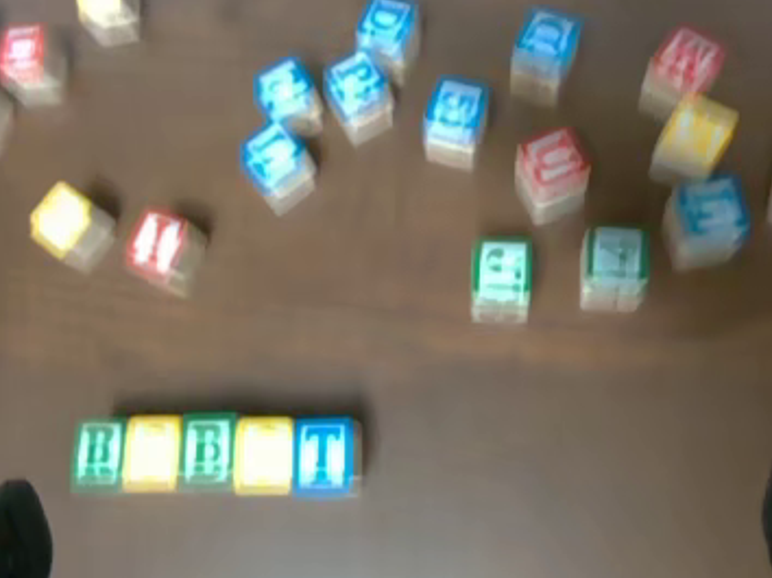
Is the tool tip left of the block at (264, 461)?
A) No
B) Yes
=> A) No
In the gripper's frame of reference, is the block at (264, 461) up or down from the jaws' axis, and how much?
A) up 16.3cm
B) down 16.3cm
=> B) down 16.3cm
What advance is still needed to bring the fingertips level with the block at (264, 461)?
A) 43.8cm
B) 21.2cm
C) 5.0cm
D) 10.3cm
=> B) 21.2cm
